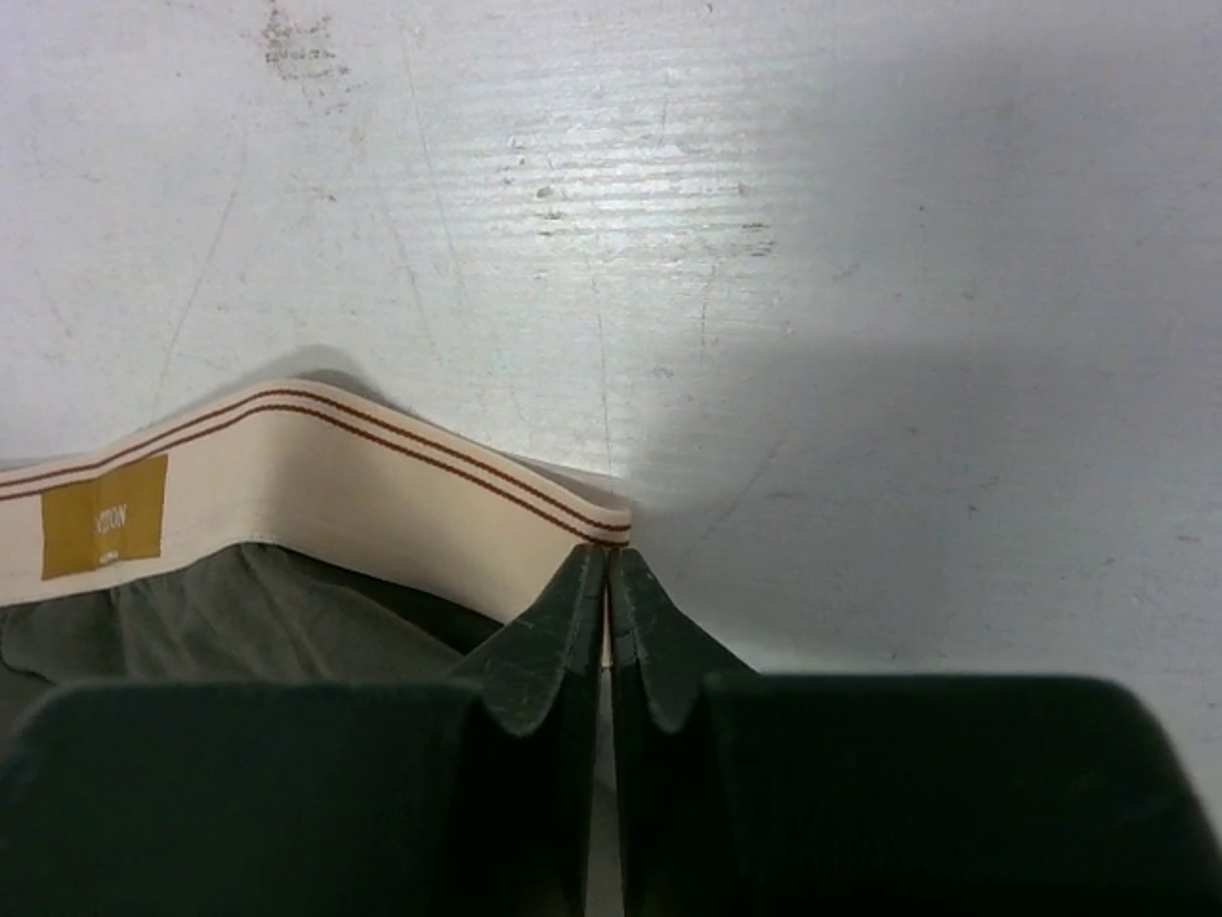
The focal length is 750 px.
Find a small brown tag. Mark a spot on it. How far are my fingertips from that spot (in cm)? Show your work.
Where the fingertips would meet: pixel (587, 565), depth ≈ 14.9 cm
Small brown tag: pixel (104, 520), depth ≈ 18.0 cm
Ahead = object depth - fingertip depth = 18.0 - 14.9 = 3.1 cm
Right of the fingertips ≈ -11.7 cm
Down from the fingertips ≈ -0.7 cm
Distance = √(ahead² + right² + down²) = √(3.1² + (-11.7)² + (-0.7)²) = 12.1 cm
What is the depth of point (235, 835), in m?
0.029
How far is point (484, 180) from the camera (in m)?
0.136
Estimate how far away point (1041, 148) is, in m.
0.112
